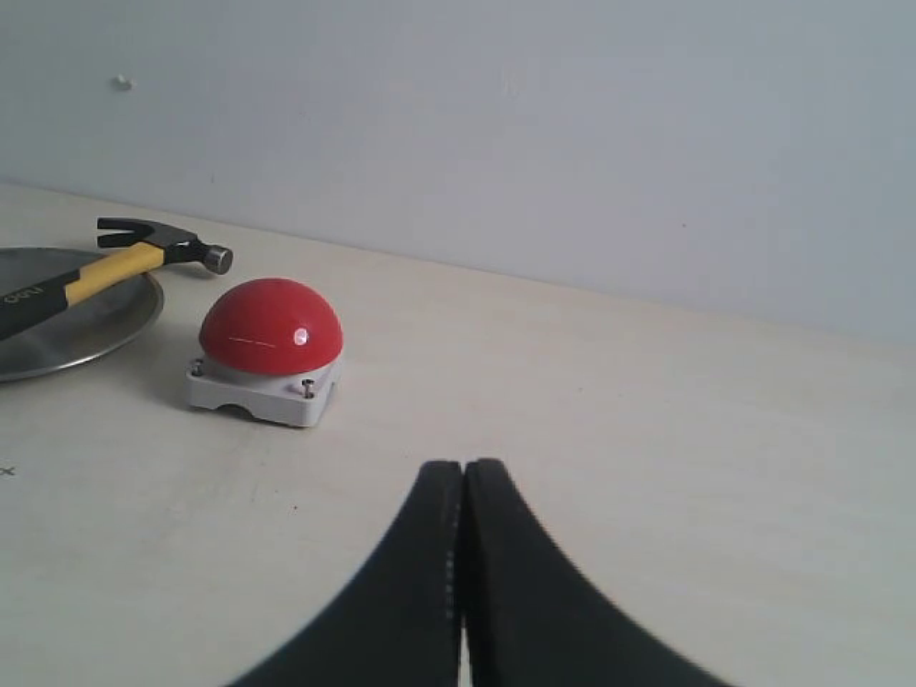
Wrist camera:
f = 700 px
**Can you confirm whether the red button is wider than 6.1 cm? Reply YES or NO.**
YES.

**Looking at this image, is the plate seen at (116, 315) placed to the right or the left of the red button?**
Left.

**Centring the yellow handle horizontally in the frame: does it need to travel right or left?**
Right.

